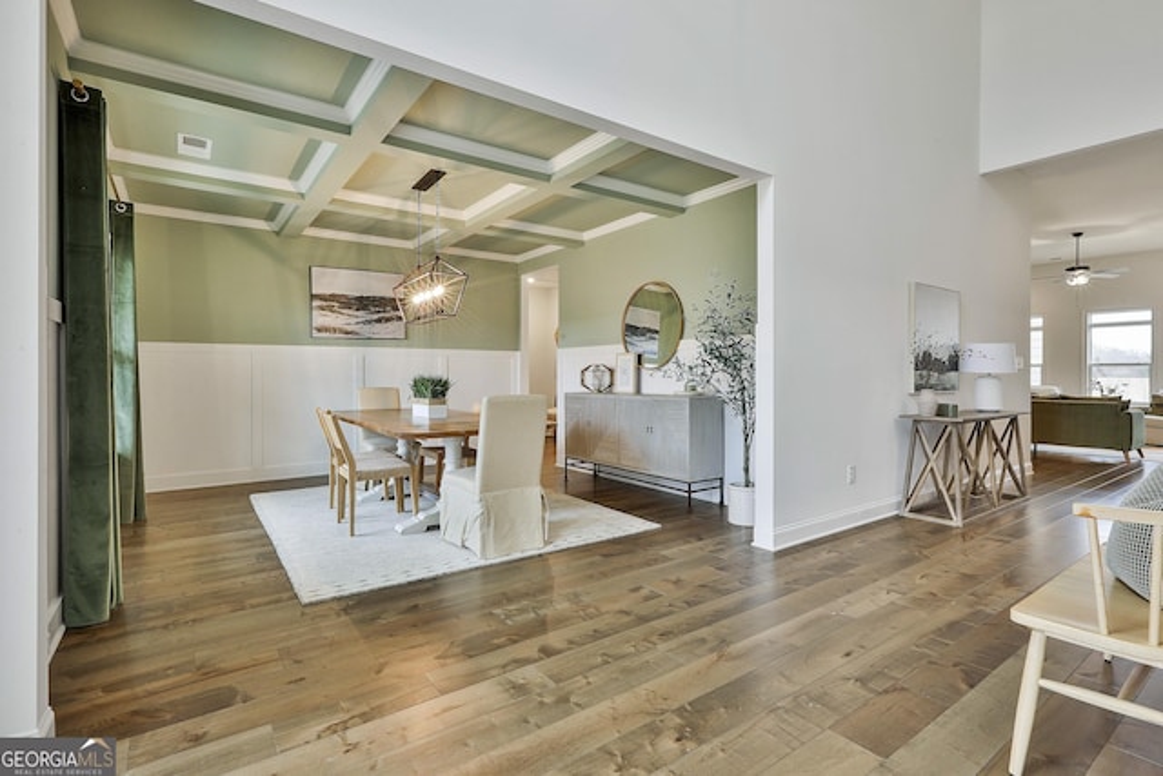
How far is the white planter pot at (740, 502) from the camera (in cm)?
409.4
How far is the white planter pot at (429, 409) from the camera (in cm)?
439.3
